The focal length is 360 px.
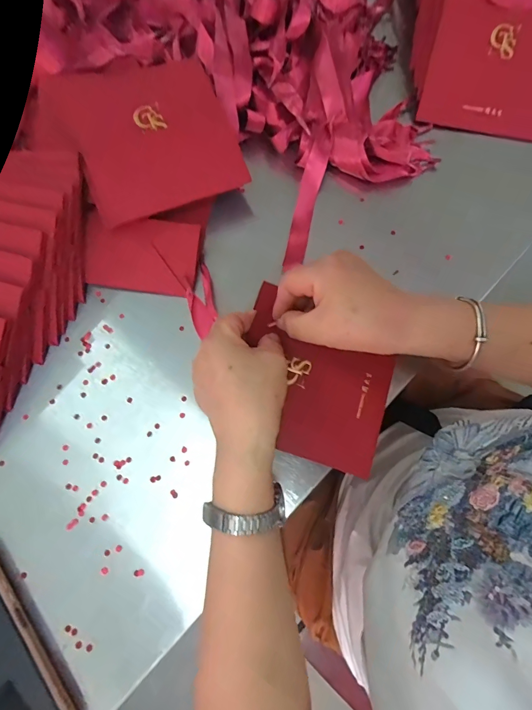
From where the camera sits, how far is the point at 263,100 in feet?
1.226

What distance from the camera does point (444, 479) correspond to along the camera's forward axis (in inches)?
11.26

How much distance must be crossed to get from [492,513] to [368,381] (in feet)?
0.440

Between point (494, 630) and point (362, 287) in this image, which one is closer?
point (494, 630)

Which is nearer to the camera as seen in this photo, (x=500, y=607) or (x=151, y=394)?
(x=500, y=607)

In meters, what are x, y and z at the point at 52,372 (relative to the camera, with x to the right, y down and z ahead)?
(-0.202, 0.017, 0.340)

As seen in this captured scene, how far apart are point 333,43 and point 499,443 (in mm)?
427

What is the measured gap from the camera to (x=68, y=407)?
1.086 ft

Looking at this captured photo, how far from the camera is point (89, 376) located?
0.338 meters

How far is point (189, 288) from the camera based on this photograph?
0.350 m

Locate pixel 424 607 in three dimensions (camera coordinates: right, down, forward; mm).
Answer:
(91, 144, 205)

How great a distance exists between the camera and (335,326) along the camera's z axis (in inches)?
10.63

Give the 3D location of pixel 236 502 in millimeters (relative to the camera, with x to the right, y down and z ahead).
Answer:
(-19, 93, 228)

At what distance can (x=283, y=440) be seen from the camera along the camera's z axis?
0.312 meters

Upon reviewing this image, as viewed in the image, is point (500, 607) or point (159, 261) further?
point (159, 261)

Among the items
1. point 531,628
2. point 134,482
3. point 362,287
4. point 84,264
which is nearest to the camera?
point 531,628

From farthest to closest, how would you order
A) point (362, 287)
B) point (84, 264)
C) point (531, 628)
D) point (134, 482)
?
point (84, 264) → point (134, 482) → point (362, 287) → point (531, 628)

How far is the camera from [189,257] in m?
0.352

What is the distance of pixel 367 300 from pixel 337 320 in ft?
0.085

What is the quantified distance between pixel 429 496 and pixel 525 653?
124 mm

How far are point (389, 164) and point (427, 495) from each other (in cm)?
32.9

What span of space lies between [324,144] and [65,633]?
1.632 feet

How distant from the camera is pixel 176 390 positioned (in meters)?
0.334
